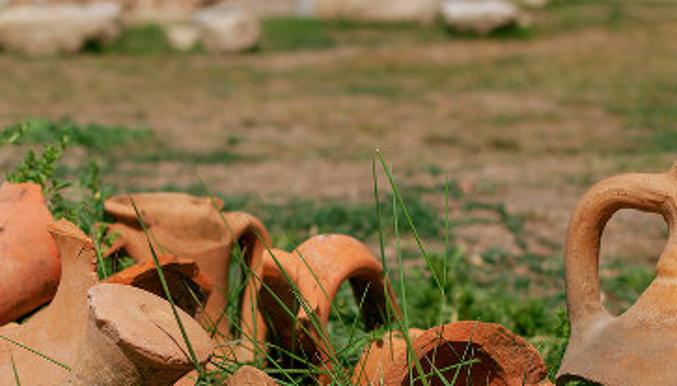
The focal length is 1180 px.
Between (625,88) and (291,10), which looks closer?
(625,88)

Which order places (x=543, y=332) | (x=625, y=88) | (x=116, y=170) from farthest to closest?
1. (x=625, y=88)
2. (x=116, y=170)
3. (x=543, y=332)

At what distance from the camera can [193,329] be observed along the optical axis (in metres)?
2.39

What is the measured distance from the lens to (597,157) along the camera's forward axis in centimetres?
762

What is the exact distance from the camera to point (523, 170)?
23.7ft

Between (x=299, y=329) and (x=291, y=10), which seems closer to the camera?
(x=299, y=329)

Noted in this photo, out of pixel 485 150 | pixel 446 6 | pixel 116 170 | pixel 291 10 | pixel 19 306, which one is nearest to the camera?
pixel 19 306

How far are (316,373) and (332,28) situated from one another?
1157cm

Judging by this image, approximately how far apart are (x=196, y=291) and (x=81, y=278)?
333 millimetres

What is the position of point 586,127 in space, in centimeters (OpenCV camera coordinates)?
(179, -47, 867)

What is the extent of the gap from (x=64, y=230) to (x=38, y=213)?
252 mm

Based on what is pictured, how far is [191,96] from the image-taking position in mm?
9932

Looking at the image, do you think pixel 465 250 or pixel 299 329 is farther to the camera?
pixel 465 250

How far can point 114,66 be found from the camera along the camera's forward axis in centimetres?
1155

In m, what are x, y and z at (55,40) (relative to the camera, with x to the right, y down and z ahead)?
(-2.97, -1.61, 12.17)

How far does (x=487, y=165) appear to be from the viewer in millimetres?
7397

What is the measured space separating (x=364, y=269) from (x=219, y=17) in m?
9.66

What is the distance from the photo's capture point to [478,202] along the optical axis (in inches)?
246

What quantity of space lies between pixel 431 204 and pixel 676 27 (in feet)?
29.4

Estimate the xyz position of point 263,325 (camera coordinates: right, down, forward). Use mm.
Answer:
(-194, 345, 3056)

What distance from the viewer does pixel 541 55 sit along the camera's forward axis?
12.2 meters

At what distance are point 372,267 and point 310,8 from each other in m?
12.6

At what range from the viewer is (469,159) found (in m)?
7.61
